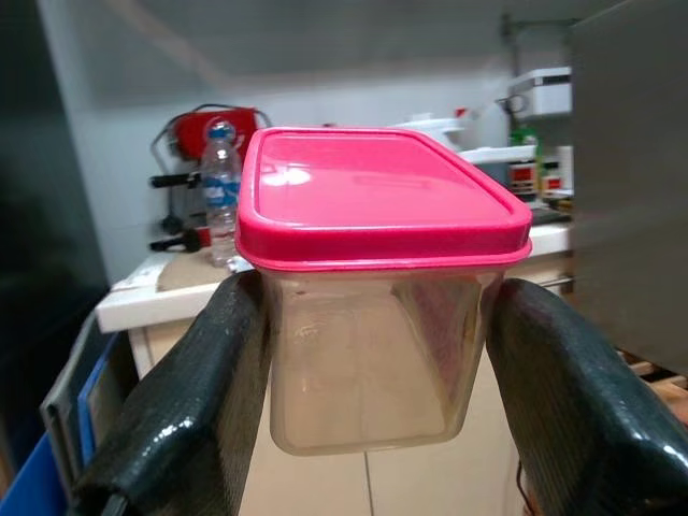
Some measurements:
The picture puts the surface at (166, 33) at a depth of 96.2 centimeters.
The camera depth at the surface at (204, 175) is 68.7 centimeters.
The distance from the camera to the surface at (218, 391) comes out to 6.0 centimeters.
The extra depth of the surface at (377, 439) over the surface at (273, 328) is 2.6 centimeters.
Ranking the surface at (274, 338) and the surface at (197, 290) by depth, the farther comes out as the surface at (197, 290).
The surface at (218, 391) lies at a distance from the surface at (273, 328) of about 3.5 centimeters.
The Euclidean distance from the surface at (377, 439) to the surface at (197, 290) measures 52.6 centimeters.
